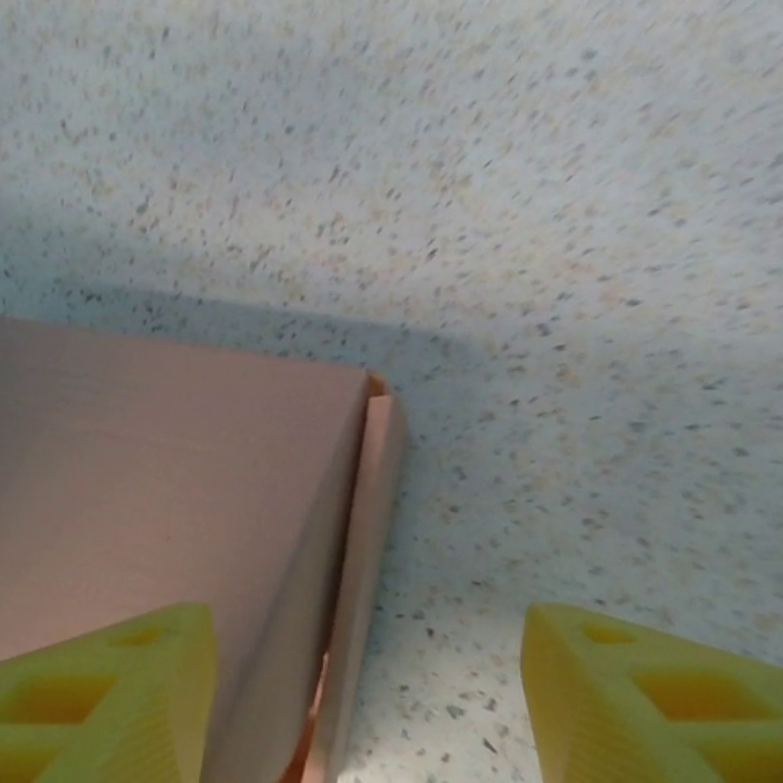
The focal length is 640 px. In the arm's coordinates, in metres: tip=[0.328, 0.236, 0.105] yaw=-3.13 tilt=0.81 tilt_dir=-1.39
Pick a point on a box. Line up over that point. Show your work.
Box: pixel (46, 482)
Going straight down, the gripper lands at: (424, 627)
Error right in the image ≈ -0.079 m
Error up in the image ≈ 0.032 m
Image right, in the arm's axes = (cos(yaw), sin(yaw)) = (cos(-3.13), sin(-3.13)) = (-1.000, -0.012)
Image up, in the arm's axes = (-sin(yaw), cos(yaw)) = (0.012, -1.000)
Move = error right × image right + error up × image up = -0.079 × (-1.000, -0.012) + 0.032 × (0.012, -1.000) = (0.079, -0.031) m
Target = tip + move = (0.328, 0.236) + (0.079, -0.031) = (0.407, 0.205) m
Distance to move = √(0.079² + (-0.031)²) = 0.085 m
Lined up before the move (within 0.02 m)? 0.085 ≥ 0.02, so no
